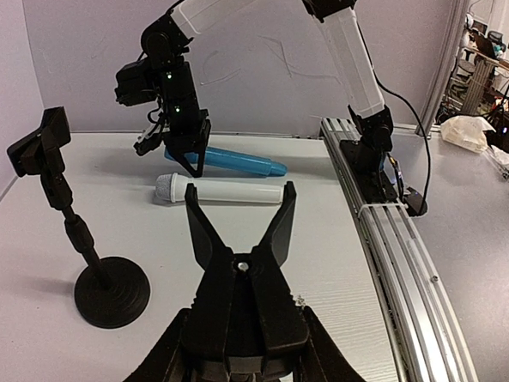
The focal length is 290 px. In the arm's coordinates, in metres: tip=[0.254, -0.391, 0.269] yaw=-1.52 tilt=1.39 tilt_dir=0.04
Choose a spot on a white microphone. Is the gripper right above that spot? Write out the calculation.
White microphone: pixel (170, 184)
Going straight down, the gripper lands at: (244, 322)
Offset right in the image ≈ -0.120 m
Offset up in the image ≈ 0.327 m
Image right, in the arm's axes = (cos(yaw), sin(yaw)) = (cos(-1.52), sin(-1.52)) = (0.051, -0.999)
Image up, in the arm's axes = (-sin(yaw), cos(yaw)) = (0.999, 0.051)
Move = offset right × image right + offset up × image up = -0.120 × (0.051, -0.999) + 0.327 × (0.999, 0.051) = (0.321, 0.137) m
New position = tip + move = (0.254, -0.391) + (0.321, 0.137) = (0.575, -0.254) m
Distance to move = √(0.321² + 0.137²) = 0.349 m
Lined up (within 0.02 m)? 0.349 ≥ 0.02, so no
